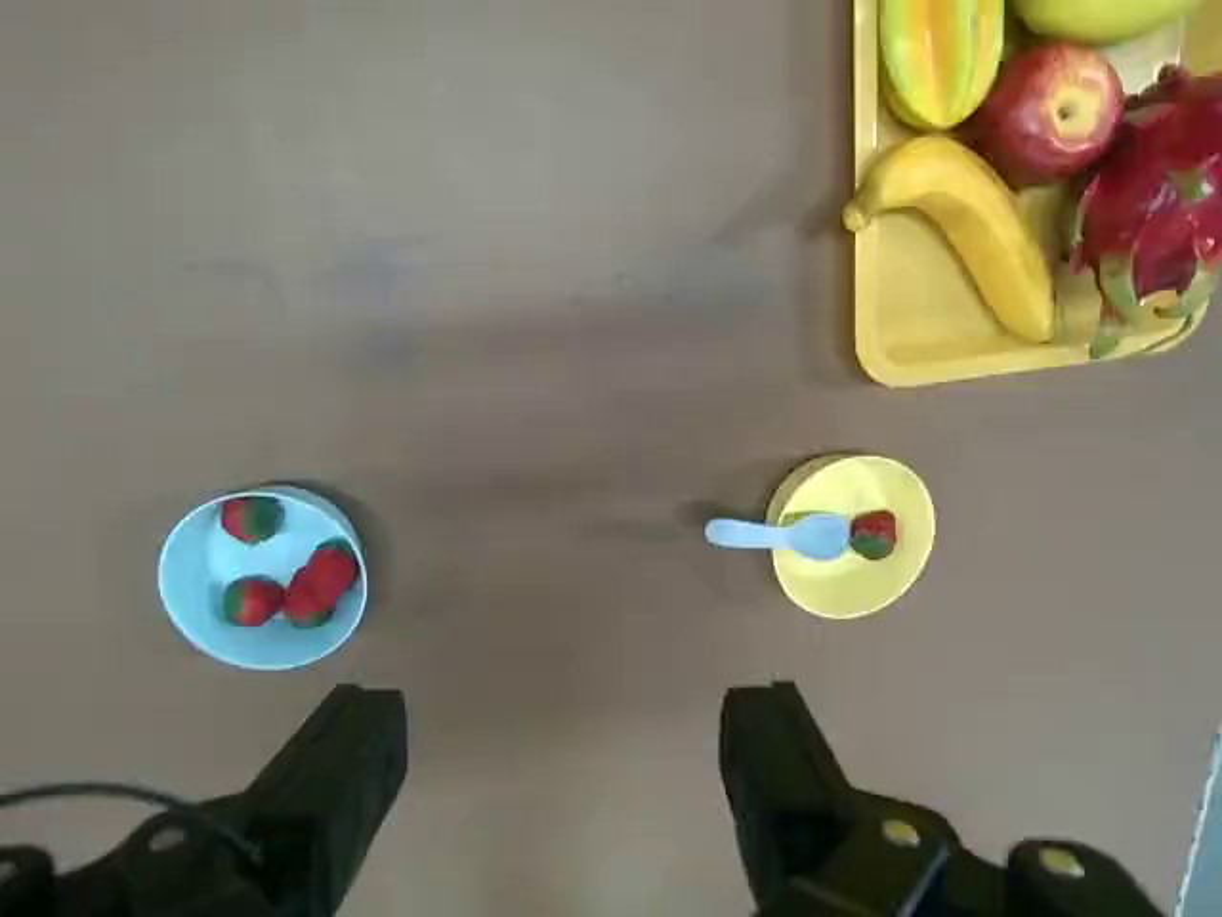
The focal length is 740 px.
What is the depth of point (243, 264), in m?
0.43
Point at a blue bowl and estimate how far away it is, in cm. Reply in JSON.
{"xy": [205, 558], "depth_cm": 46.3}
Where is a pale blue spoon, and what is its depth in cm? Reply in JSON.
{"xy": [816, 535], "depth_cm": 52.0}
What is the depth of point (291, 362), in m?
0.46
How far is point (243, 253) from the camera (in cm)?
43.3
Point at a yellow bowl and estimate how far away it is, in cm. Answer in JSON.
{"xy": [850, 587], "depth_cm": 53.0}
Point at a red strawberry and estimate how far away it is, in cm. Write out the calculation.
Position in the image: (252, 600)
Edges: (252, 577), (252, 625)
Apparent size = 625 − 577 = 48 px
Real size ≈ 3.0 cm
Distance from the camera = focal length × real size / apparent size = 740 × 3.0 / 48 = 46.2 cm
